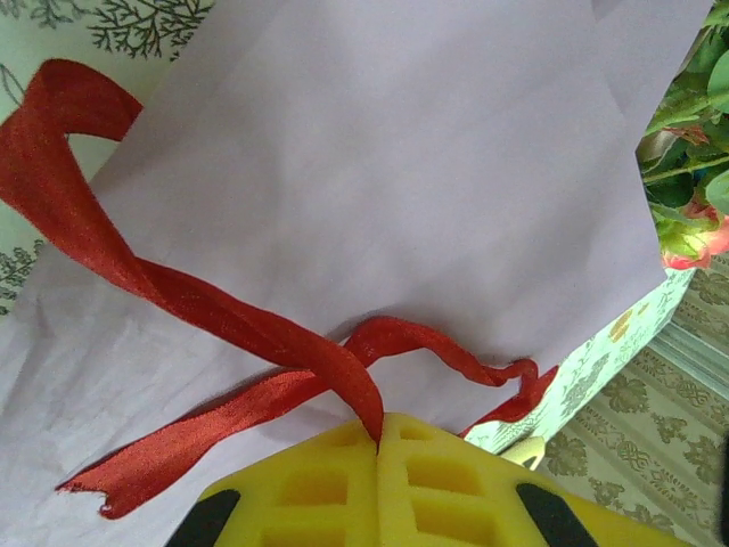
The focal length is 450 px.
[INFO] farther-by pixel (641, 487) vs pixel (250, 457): 47 centimetres
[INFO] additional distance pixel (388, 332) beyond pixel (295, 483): 8 centimetres
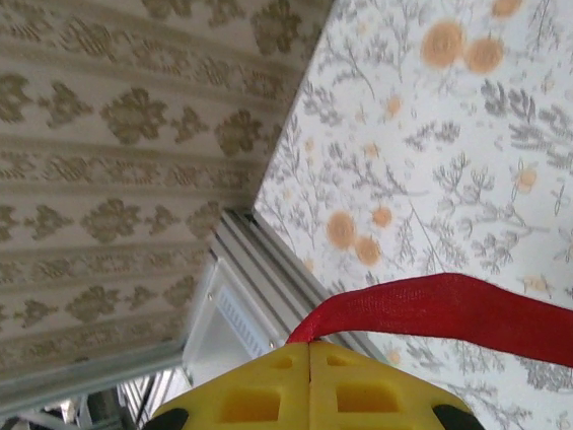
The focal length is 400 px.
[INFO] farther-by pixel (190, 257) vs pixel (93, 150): 18 centimetres
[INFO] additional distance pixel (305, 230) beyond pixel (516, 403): 17 centimetres
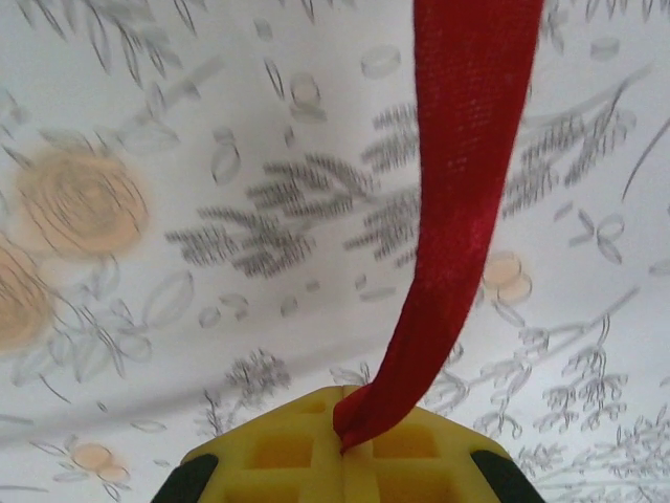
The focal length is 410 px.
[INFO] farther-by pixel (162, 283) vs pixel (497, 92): 4 centimetres
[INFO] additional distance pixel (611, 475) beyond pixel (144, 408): 3 centimetres
